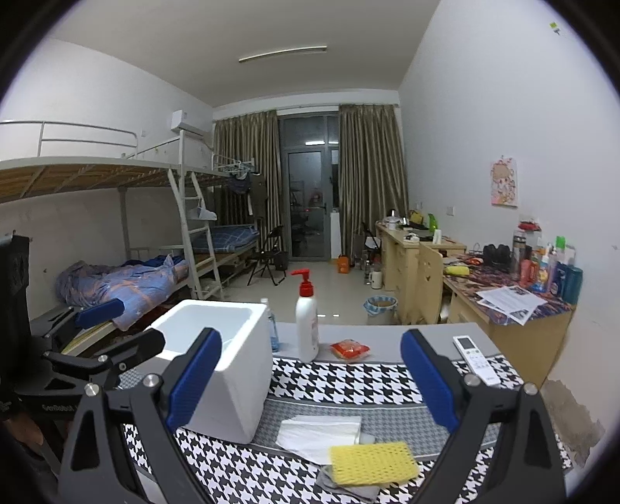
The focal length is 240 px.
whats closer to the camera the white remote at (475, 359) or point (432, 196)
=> white remote at (475, 359)
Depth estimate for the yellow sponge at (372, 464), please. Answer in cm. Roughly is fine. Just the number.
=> 19
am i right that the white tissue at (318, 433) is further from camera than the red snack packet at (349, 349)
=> Nope
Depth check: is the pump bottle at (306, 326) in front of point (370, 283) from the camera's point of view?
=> Yep
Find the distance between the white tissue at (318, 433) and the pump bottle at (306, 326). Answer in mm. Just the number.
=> 215
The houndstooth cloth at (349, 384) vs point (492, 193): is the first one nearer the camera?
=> Yep
